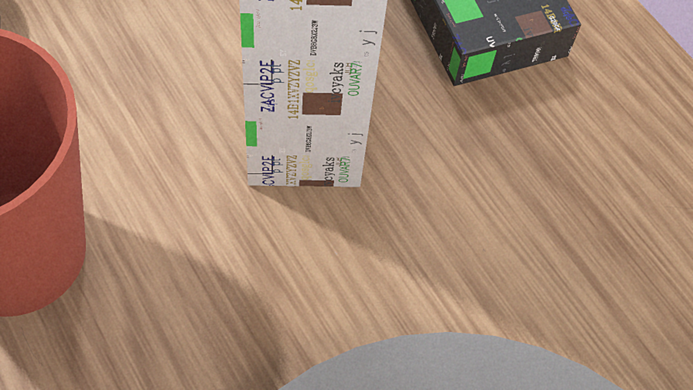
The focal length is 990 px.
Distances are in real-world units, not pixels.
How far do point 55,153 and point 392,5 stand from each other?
199mm

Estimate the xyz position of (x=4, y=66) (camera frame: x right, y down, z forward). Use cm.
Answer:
(-13.2, -5.0, 38.2)

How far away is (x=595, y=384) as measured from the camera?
40.5 centimetres

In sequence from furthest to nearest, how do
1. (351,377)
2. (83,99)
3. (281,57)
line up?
(83,99) → (351,377) → (281,57)

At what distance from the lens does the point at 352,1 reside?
13.81 inches

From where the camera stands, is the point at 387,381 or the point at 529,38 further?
the point at 529,38

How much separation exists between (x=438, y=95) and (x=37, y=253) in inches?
8.41

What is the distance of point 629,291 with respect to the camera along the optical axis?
445 mm

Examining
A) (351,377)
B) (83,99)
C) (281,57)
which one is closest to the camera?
(281,57)

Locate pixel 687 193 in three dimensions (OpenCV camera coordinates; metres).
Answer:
(0.163, -0.001, 0.474)

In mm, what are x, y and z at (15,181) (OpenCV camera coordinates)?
(-147, -6, 440)

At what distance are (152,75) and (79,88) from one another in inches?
1.41

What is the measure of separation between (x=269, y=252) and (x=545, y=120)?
15.4 centimetres

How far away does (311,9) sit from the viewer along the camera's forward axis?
35.4cm

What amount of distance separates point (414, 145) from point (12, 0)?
0.718 ft

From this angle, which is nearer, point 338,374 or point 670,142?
point 338,374

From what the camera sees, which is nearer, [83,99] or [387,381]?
[387,381]

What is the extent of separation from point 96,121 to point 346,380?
0.178m

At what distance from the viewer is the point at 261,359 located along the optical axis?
1.373ft

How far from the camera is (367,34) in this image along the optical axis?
0.367m

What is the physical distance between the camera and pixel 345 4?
1.154 ft

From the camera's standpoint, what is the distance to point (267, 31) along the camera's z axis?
36.4 cm

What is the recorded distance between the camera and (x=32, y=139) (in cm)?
41.4
